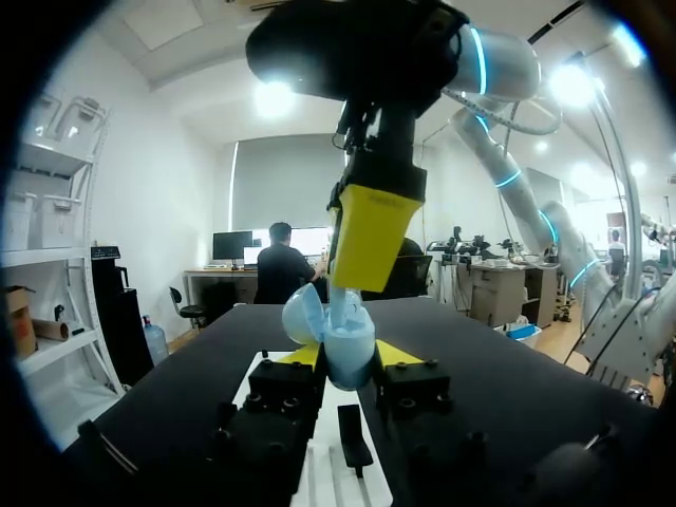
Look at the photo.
Tell me: the surface at (232, 156) or the case at (348, 337), which is nearer the camera?
The case at (348, 337), by the look of it.
Which has the lower depth value, the surface at (267, 293) or the surface at (189, 188)?
the surface at (267, 293)
Please report the distance between the lens and the surface at (282, 104).
6.1 ft or so.
